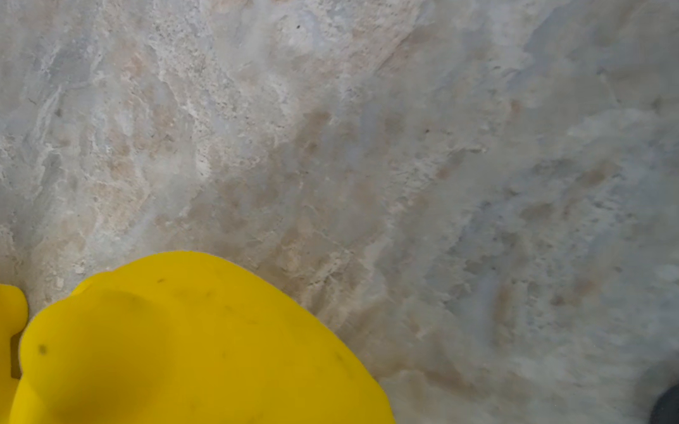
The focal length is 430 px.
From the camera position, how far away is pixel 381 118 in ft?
0.588

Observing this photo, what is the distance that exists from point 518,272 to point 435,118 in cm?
5.7

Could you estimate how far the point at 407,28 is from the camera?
0.595 ft

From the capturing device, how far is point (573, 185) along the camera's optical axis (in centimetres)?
16.7

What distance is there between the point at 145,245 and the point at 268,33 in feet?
0.352

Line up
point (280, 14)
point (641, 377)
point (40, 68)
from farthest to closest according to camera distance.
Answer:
point (40, 68) > point (280, 14) > point (641, 377)

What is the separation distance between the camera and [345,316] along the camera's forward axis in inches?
6.82

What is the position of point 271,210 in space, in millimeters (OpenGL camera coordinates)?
(-30, 1, -182)

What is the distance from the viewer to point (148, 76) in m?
0.200

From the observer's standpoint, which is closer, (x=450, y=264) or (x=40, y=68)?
(x=450, y=264)

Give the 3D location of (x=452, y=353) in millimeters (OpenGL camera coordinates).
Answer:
(37, -47, -167)

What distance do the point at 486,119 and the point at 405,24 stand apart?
1.78 inches

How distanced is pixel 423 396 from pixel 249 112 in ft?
0.414

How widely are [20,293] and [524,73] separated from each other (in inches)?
9.69

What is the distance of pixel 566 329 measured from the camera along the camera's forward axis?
16.3 cm

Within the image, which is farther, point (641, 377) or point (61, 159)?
point (61, 159)

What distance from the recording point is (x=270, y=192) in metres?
0.184

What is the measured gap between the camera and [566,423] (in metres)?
0.160

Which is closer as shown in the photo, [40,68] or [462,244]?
[462,244]

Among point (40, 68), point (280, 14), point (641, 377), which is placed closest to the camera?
point (641, 377)

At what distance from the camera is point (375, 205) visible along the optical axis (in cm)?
17.6

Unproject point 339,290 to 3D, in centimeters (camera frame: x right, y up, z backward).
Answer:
(-0.2, -2.9, -17.5)
